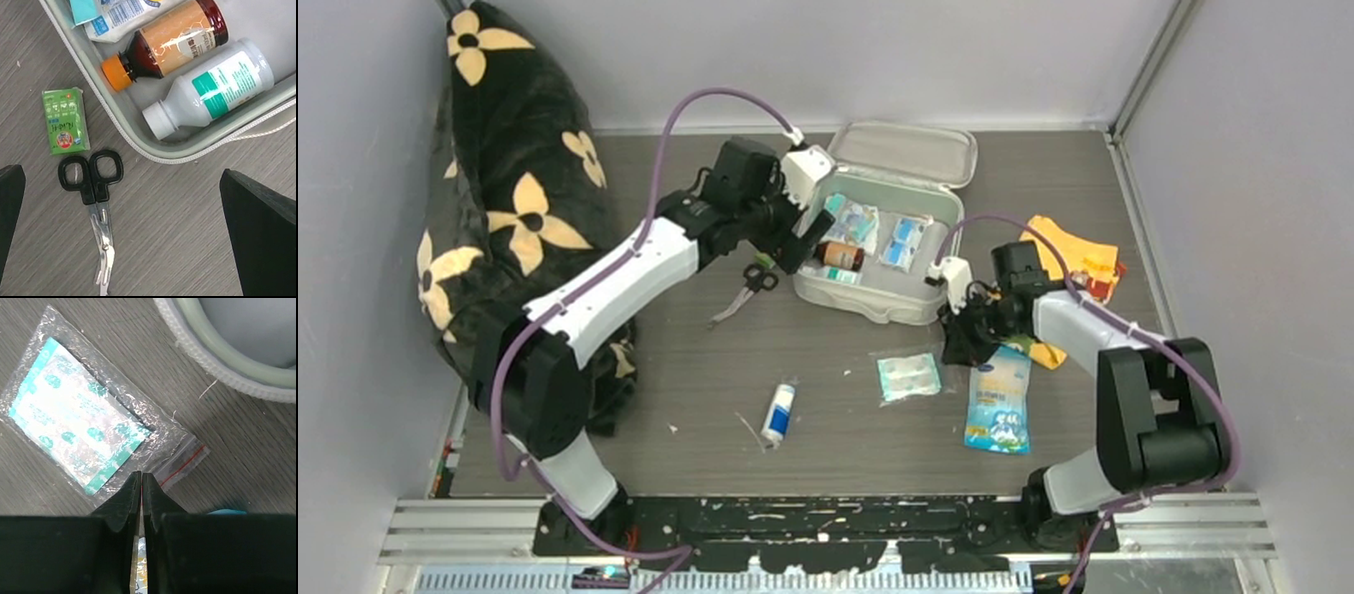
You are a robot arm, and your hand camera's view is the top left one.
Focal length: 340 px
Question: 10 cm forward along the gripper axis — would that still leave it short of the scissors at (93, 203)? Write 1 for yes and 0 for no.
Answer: 0

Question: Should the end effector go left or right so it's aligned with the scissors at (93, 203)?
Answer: Left.

